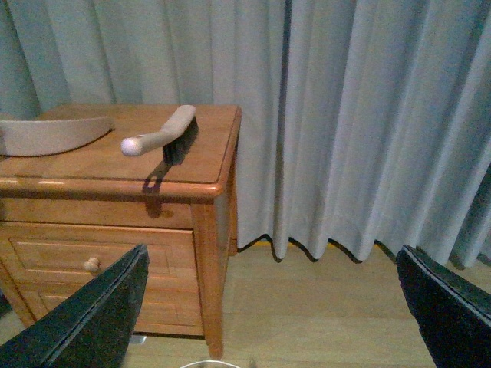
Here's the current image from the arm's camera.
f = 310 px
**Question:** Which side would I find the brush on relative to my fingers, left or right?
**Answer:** left

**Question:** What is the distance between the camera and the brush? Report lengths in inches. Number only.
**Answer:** 18.8

